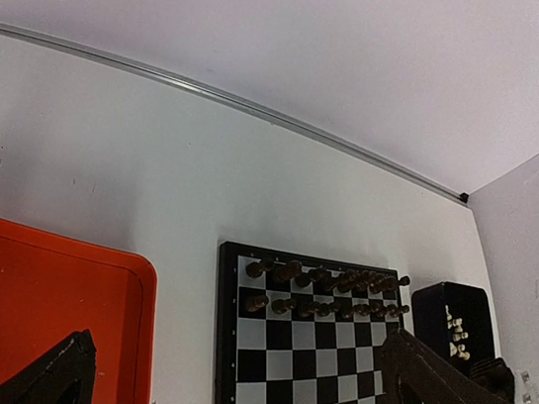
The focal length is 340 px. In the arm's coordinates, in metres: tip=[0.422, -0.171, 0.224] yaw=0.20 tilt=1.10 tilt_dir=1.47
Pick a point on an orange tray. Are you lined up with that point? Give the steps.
Orange tray: at (31, 307)
Where the gripper would land if lowered straight down: (115, 359)
Error right in the image ~ -0.078 m
Error up in the image ~ 0.031 m
Image right, in the arm's axes = (cos(yaw), sin(yaw)) = (cos(0.20), sin(0.20)) = (0.980, 0.199)
Image up, in the arm's axes = (-sin(yaw), cos(yaw)) = (-0.199, 0.980)
Move = error right * image right + error up * image up = -0.078 * (0.980, 0.199) + 0.031 * (-0.199, 0.980) = (-0.083, 0.015) m
New position = tip + move = (0.422, -0.171) + (-0.083, 0.015) = (0.339, -0.156) m
Length of the move = sqrt((-0.083)**2 + 0.015**2) = 0.084 m
Lined up (within 0.02 m)? 0.084 >= 0.02, so no
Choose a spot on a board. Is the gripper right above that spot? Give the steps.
Board: at (293, 361)
Where the gripper would land if lowered straight down: (115, 359)
Error right in the image ~ 0.174 m
Error up in the image ~ 0.006 m
Image right, in the arm's axes = (cos(yaw), sin(yaw)) = (cos(0.20), sin(0.20)) = (0.980, 0.199)
Image up, in the arm's axes = (-sin(yaw), cos(yaw)) = (-0.199, 0.980)
Move = error right * image right + error up * image up = 0.174 * (0.980, 0.199) + 0.006 * (-0.199, 0.980) = (0.169, 0.041) m
New position = tip + move = (0.422, -0.171) + (0.169, 0.041) = (0.591, -0.130) m
Length of the move = sqrt(0.169**2 + 0.041**2) = 0.174 m
Lined up (within 0.02 m)? 0.174 >= 0.02, so no
